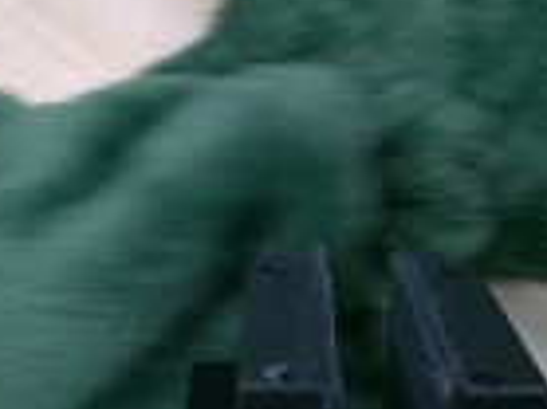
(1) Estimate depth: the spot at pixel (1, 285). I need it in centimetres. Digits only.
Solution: 10.3
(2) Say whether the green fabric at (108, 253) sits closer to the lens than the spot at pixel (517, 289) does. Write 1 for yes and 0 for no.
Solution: 1
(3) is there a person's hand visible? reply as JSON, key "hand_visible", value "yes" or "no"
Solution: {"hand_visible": "no"}
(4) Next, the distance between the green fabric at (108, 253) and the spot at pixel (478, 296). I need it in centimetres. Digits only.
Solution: 4.4
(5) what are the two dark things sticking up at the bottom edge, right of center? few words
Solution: black gripper fingers
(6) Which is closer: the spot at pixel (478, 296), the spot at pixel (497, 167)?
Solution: spot at pixel (478, 296)
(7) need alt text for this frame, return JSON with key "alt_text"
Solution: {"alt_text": "Blurry wrist-camera view of two black gripper fingers over rumpled green fabric on a pale surface"}
